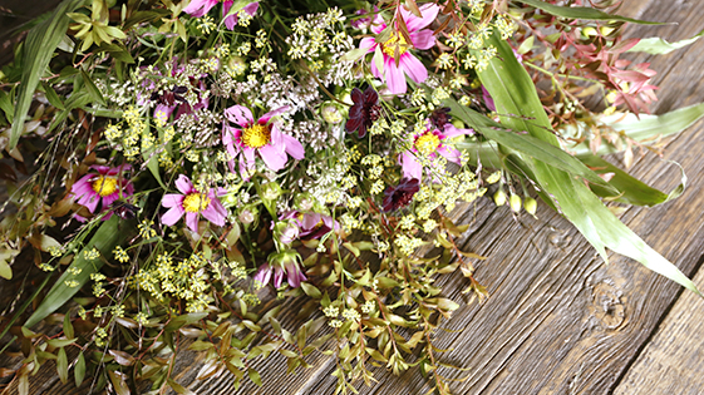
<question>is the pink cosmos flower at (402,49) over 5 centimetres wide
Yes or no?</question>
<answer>Yes</answer>
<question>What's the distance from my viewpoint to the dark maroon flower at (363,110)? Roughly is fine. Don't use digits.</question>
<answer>Fifty-five centimetres</answer>
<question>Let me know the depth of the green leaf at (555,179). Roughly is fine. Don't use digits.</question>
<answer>Fifty-nine centimetres</answer>
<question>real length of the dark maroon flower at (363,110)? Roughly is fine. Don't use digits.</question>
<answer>Four centimetres</answer>
